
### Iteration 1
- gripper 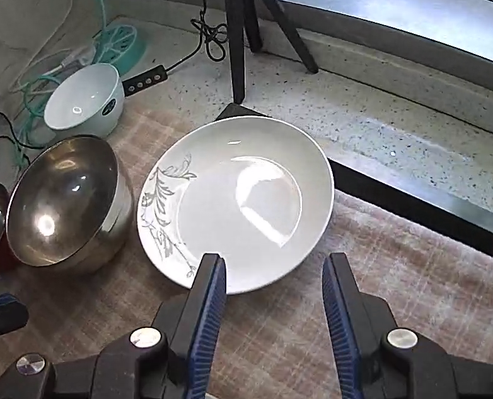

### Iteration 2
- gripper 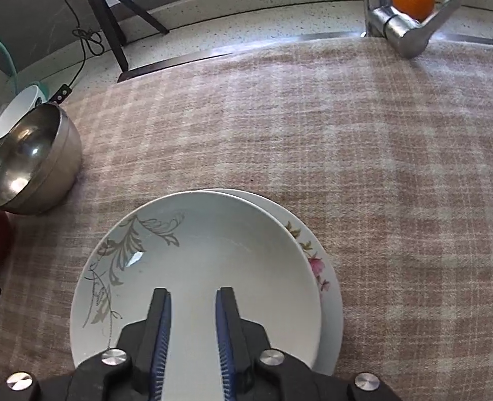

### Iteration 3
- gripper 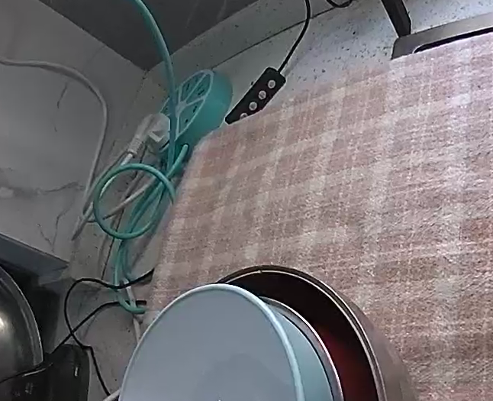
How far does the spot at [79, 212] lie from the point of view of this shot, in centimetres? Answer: 57.8
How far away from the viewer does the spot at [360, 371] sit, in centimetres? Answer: 13.5
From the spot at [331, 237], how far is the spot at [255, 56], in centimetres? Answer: 33.6
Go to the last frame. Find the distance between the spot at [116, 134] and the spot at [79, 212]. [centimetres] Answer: 11.9
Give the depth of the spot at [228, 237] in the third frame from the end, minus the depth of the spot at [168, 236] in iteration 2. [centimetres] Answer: 12.0
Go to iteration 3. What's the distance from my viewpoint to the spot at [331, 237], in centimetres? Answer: 26.9
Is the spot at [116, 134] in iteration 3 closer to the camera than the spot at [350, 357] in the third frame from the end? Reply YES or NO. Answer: NO
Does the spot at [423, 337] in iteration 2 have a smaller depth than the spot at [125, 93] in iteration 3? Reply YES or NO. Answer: YES
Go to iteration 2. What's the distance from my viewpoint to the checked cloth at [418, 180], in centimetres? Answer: 23.4
